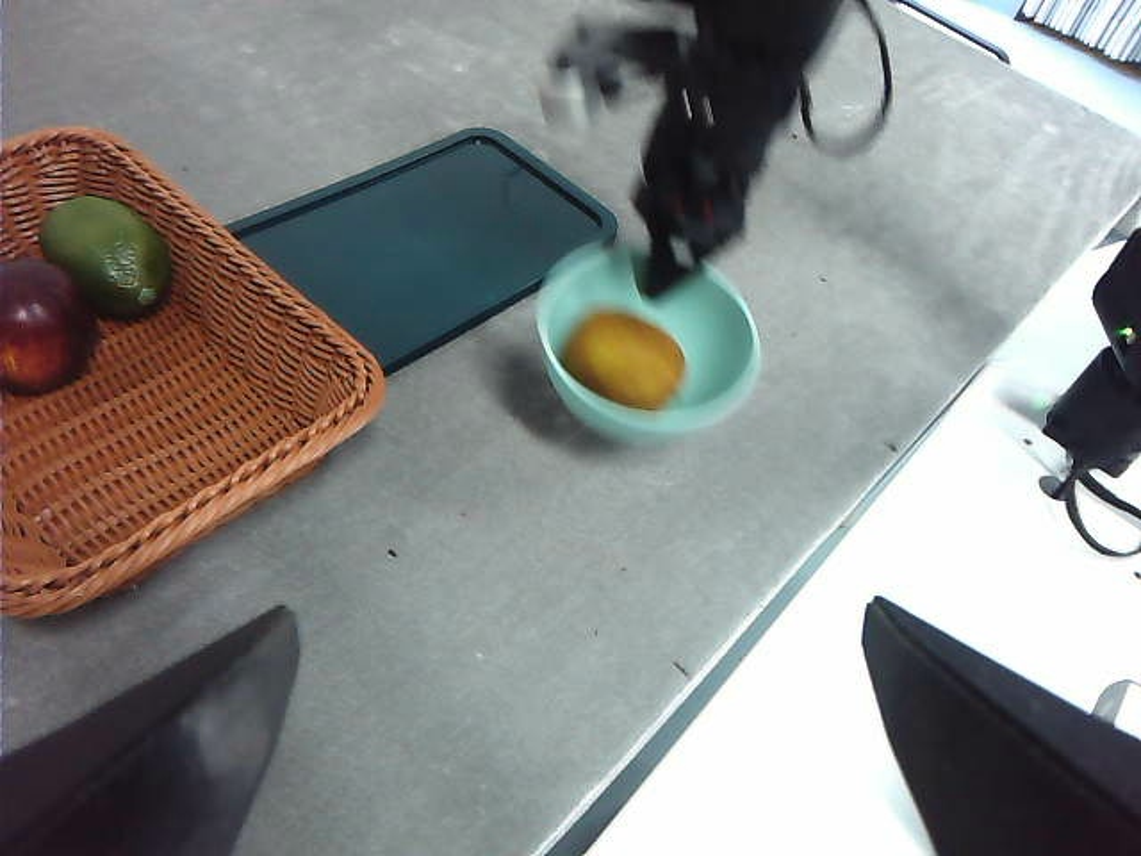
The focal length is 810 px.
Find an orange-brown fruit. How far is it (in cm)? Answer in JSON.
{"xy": [624, 357], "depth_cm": 45.8}
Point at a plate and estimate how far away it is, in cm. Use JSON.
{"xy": [430, 234], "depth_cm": 57.4}
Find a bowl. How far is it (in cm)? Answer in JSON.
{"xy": [731, 341], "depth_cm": 47.8}
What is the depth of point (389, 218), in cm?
57.8
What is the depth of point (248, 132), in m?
0.617
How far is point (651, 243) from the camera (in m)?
0.468
